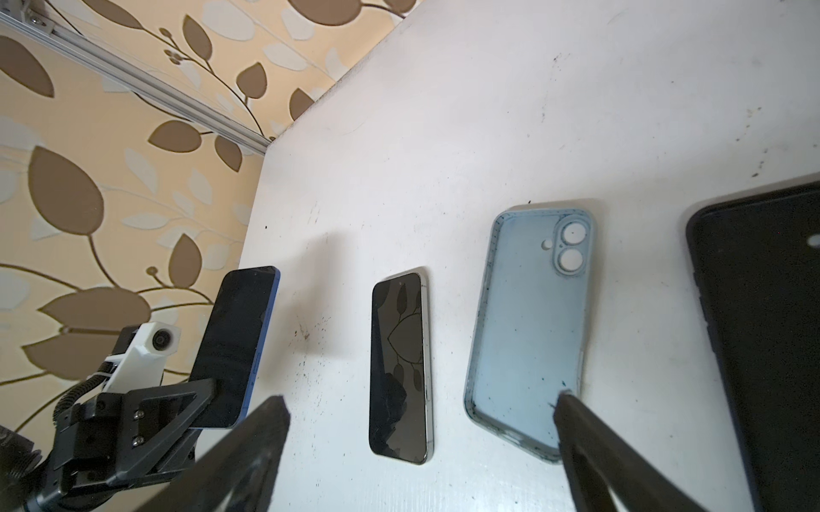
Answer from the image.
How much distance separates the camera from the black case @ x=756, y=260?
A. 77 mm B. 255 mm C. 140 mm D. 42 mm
C.
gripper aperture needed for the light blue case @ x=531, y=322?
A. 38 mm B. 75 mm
B.
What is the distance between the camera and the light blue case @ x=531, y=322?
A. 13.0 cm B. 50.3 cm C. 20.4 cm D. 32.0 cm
C.
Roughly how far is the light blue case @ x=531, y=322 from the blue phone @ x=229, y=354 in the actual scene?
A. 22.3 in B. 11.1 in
B.
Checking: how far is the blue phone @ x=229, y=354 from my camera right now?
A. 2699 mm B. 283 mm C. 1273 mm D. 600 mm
B.
